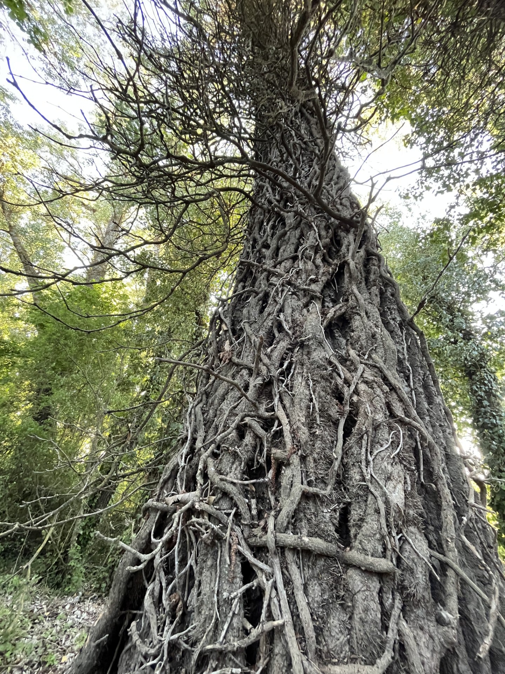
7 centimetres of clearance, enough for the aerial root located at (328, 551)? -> yes
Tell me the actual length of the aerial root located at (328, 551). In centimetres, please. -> 45.0 centimetres
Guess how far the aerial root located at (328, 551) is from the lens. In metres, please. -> 1.032 metres
